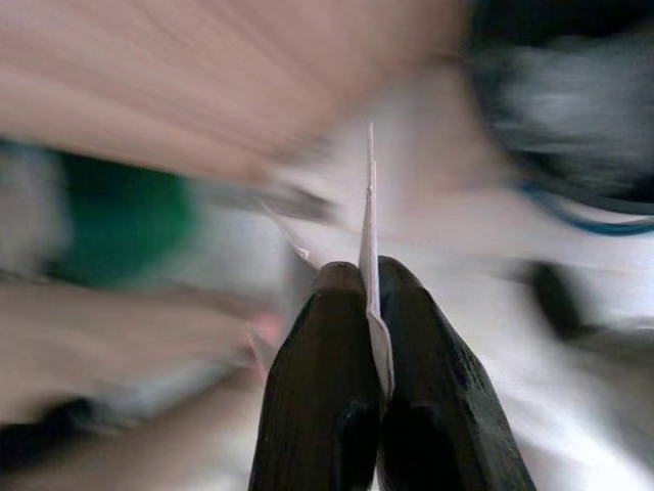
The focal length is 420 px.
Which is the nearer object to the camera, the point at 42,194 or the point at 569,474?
the point at 569,474

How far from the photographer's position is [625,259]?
1.804 ft

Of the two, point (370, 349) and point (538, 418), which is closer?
point (370, 349)

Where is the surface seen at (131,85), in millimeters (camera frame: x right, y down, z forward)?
(-181, -147, 378)

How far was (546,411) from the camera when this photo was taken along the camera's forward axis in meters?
0.57

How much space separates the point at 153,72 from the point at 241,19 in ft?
0.30

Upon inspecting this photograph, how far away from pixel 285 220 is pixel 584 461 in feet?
1.93

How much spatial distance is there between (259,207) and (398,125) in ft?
0.99

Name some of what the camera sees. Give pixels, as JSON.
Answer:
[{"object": "thin paper scrap", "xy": [369, 220]}]

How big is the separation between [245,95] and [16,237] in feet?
2.28

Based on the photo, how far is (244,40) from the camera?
380 mm

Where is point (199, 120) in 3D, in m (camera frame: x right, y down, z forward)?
(-0.146, -0.142, 0.466)

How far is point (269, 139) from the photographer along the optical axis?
0.58m

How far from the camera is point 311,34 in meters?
0.41

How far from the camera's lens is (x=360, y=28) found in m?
0.43

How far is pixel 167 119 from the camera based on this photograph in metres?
0.44

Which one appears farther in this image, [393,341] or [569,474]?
[569,474]

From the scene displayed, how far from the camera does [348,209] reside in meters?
0.74
